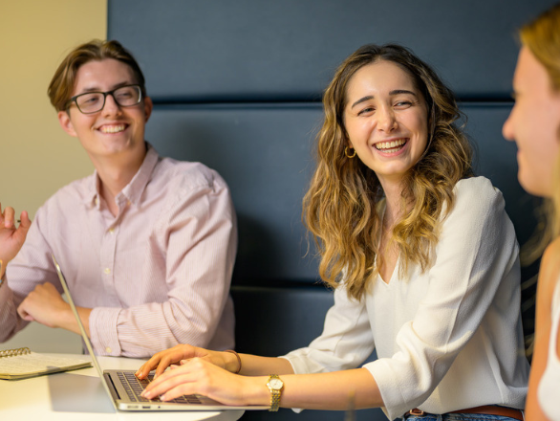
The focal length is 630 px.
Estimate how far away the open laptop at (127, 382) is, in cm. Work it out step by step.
Endpoints: (51, 257), (267, 410)
Physical span ≈ 41.8 cm
Apparent span = √((267 - 51)² + (410 - 257)²) = 265 px
Depth = focal length × physical span / apparent span = 630 × 41.8 / 265 = 99.4 cm
